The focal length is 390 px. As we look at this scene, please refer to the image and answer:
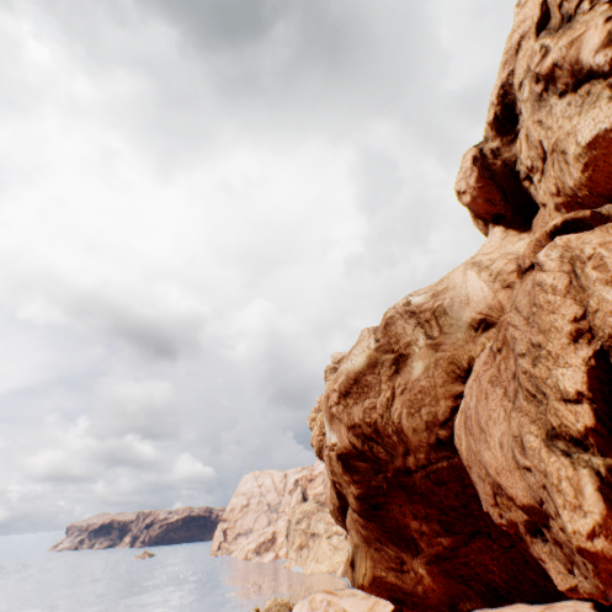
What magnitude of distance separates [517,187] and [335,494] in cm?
1941

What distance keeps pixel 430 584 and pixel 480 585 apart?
2.32 m

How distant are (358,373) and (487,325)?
22.3ft

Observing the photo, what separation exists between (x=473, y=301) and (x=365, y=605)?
22836 millimetres

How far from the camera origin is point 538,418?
9636 millimetres

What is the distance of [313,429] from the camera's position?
6908 cm

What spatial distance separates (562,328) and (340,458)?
49.8ft

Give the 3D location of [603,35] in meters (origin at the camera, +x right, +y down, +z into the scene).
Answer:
(8.27, -7.53, 10.83)

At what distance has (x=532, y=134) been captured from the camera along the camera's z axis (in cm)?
1483

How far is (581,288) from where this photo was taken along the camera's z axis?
842cm

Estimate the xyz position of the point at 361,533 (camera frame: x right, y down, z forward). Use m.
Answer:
(3.05, 12.55, 22.16)

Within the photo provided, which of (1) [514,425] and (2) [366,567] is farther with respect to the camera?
(2) [366,567]

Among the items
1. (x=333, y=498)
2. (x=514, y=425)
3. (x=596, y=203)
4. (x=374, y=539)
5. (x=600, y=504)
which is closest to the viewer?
(x=600, y=504)

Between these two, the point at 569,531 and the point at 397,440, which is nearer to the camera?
the point at 569,531

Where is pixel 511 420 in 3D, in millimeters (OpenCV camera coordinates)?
(5649, 3132, 10993)

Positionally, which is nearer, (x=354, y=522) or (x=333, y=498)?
(x=354, y=522)

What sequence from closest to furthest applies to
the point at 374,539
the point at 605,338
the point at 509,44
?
1. the point at 605,338
2. the point at 509,44
3. the point at 374,539

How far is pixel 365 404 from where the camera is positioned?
801 inches

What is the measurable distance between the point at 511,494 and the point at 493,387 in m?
3.04

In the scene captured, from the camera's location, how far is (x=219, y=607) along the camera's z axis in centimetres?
7339

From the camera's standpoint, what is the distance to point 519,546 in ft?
59.3

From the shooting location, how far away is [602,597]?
10.3m

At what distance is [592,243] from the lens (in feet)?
27.3
